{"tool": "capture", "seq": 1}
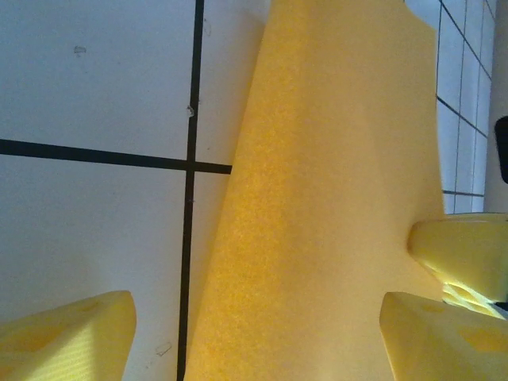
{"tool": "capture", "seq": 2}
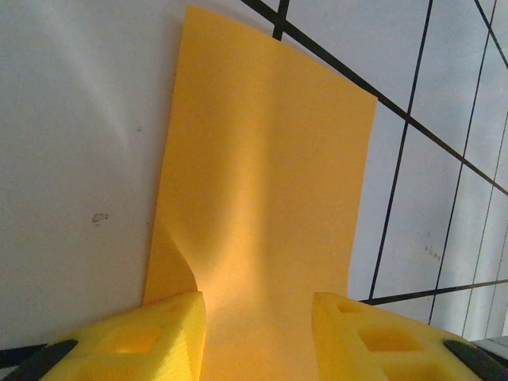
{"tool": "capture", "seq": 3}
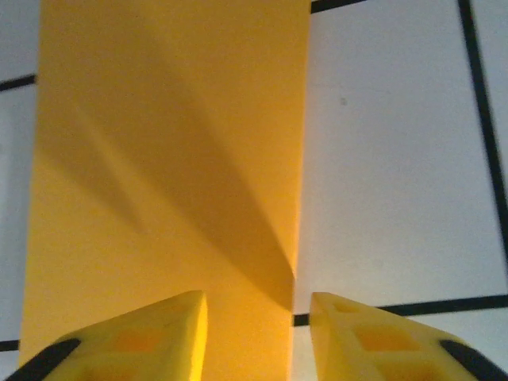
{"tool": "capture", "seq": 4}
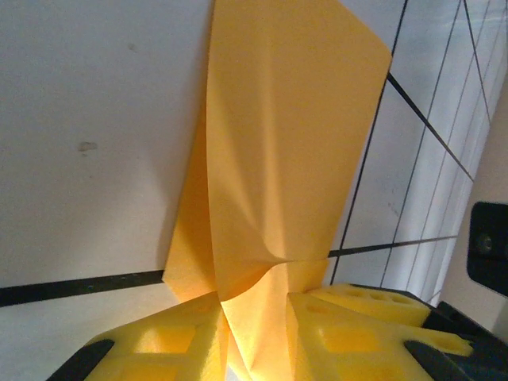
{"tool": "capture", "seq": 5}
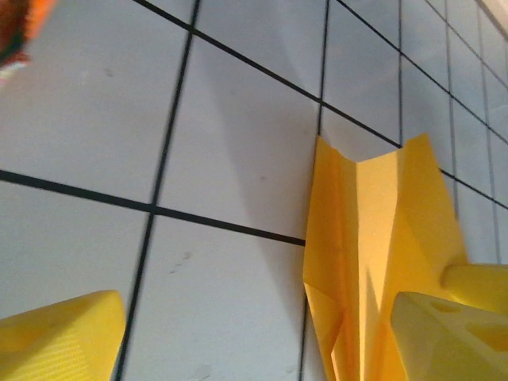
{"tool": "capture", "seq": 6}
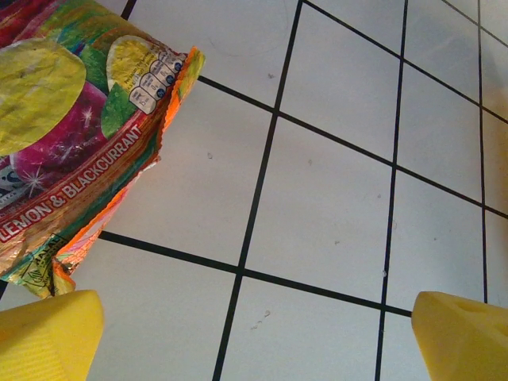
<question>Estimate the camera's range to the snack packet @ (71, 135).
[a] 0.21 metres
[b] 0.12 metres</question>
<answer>b</answer>
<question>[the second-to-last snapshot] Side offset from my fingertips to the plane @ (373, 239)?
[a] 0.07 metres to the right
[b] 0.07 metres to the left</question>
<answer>a</answer>
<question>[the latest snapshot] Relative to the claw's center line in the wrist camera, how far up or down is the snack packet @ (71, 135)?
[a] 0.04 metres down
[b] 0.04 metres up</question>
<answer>b</answer>
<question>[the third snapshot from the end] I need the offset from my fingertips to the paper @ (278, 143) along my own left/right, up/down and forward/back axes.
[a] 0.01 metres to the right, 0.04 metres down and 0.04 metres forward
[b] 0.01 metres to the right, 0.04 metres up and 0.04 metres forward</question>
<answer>b</answer>
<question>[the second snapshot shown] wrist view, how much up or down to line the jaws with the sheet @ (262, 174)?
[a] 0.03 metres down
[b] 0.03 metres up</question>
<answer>b</answer>
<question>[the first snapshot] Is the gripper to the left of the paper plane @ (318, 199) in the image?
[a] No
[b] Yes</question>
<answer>b</answer>
